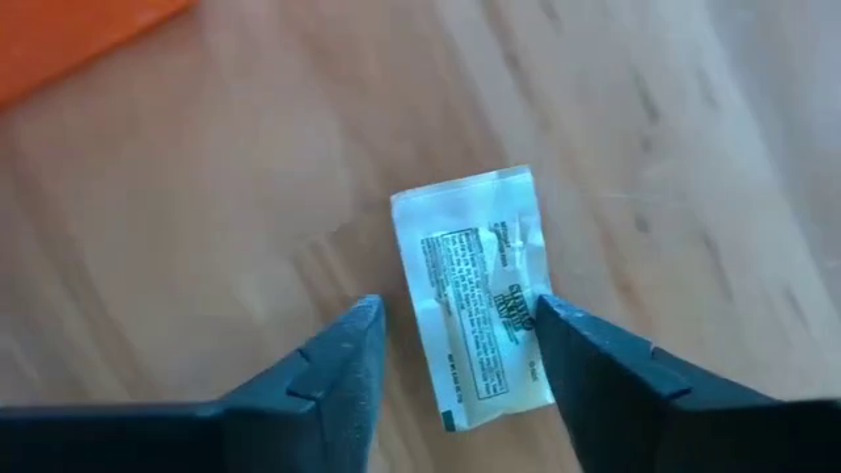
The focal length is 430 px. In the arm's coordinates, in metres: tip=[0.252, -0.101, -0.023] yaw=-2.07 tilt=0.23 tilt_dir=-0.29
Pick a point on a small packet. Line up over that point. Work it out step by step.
Small packet: at (465, 218)
Spot straight below the gripper: (468, 311)
Offset right in the picture: about -0.002 m
Offset up in the picture: about 0.025 m
Picture right, in the arm's axes = (cos(yaw), sin(yaw)) = (cos(-2.07), sin(-2.07)) = (-0.479, -0.878)
Picture up, in the arm's axes = (-sin(yaw), cos(yaw)) = (0.878, -0.479)
Move = offset right * picture right + offset up * picture up = -0.002 * (-0.479, -0.878) + 0.025 * (0.878, -0.479) = (0.023, -0.010) m
Target = tip + move = (0.252, -0.101) + (0.023, -0.010) = (0.275, -0.111) m
Length of the move = sqrt(0.023^2 + (-0.010)^2) = 0.025 m
Already lined up (within 0.02 m)? 0.025 >= 0.02, so no
